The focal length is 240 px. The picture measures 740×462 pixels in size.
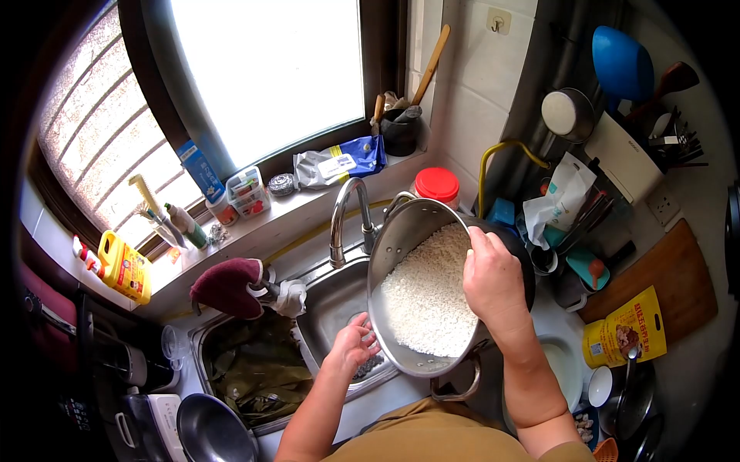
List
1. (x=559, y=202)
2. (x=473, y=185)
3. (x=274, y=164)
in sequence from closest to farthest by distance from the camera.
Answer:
(x=559, y=202) < (x=274, y=164) < (x=473, y=185)

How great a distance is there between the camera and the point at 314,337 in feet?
2.174

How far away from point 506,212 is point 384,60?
0.566 metres

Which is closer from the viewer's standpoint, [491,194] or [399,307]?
[399,307]

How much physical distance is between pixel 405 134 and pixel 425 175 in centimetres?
13.8

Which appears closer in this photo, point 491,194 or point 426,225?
point 426,225

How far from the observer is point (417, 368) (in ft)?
1.266

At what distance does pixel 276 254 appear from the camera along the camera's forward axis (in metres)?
0.620

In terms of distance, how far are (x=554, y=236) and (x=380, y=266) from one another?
18.17 inches

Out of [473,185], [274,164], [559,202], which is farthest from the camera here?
[473,185]

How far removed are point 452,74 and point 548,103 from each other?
261mm

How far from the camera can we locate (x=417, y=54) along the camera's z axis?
0.546 meters

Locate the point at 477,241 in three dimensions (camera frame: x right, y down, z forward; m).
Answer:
(0.112, 0.002, 0.266)

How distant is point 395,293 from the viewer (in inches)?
21.25

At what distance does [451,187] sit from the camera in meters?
0.577

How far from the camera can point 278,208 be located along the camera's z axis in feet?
1.921

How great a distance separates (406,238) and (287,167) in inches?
14.61

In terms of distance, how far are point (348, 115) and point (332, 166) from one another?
0.547 ft

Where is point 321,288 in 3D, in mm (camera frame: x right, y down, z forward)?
(-189, 151, 705)

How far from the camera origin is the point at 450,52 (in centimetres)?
41.4

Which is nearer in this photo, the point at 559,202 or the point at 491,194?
the point at 559,202

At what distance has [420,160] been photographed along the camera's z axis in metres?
0.716

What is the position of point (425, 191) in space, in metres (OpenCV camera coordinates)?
(0.107, -0.122, 0.578)
